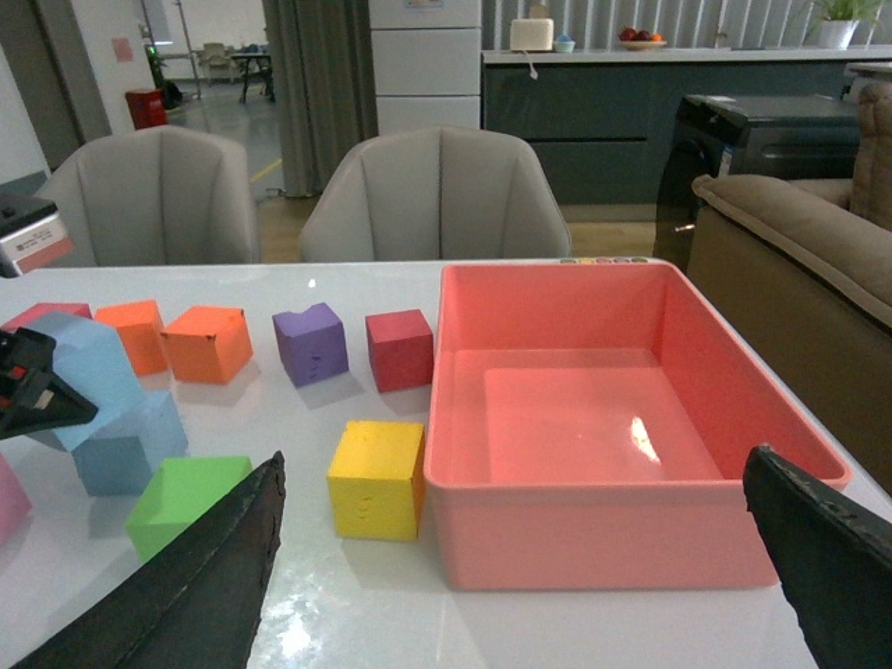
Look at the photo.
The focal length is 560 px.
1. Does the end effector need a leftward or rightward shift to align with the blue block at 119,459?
Left.
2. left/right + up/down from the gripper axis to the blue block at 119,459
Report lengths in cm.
Left 26.3 cm, then down 22.3 cm.
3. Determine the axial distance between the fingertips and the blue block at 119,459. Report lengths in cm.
24.6 cm.
